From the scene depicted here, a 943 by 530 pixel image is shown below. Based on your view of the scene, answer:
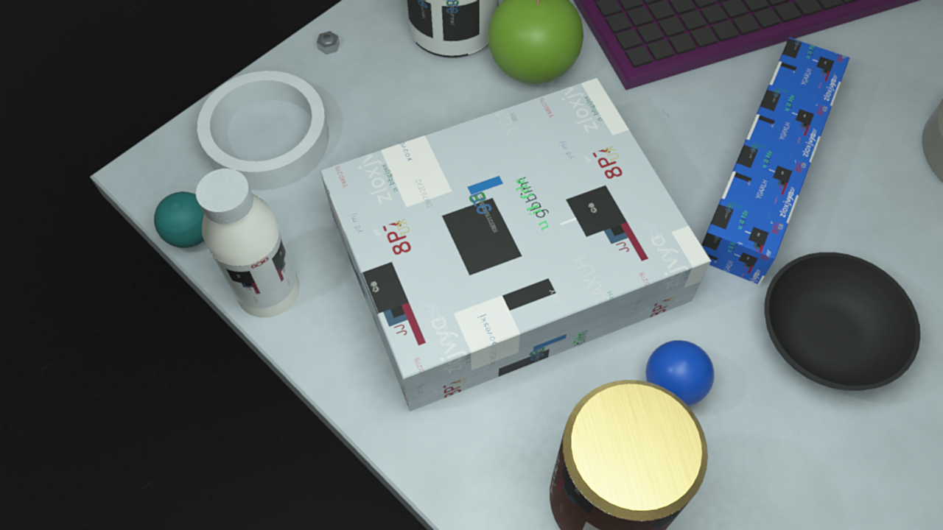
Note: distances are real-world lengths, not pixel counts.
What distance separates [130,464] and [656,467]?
3.757 feet

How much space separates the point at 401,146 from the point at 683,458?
284 mm

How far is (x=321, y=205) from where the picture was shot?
653 millimetres

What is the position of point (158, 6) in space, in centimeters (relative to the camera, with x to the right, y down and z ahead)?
(-65.2, -53.8, 184.8)

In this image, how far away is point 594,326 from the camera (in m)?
0.58

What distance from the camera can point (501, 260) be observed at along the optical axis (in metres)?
0.56

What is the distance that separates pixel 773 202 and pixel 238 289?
0.36m

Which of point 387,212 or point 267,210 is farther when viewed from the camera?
point 387,212

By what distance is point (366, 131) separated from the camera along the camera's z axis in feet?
2.25

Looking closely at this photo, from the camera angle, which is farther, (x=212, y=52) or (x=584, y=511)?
(x=212, y=52)

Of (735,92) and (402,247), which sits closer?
(402,247)

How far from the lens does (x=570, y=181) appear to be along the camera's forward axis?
1.935ft

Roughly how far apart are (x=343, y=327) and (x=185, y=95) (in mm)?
1281

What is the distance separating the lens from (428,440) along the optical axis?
22.31 inches

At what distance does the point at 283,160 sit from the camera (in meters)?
0.64

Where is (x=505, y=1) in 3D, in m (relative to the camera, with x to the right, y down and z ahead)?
(0.025, -0.199, 0.670)

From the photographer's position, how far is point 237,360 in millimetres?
1465
